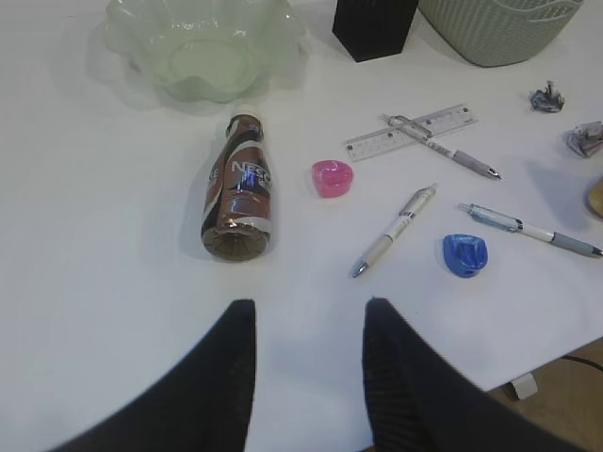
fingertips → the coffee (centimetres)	27.8
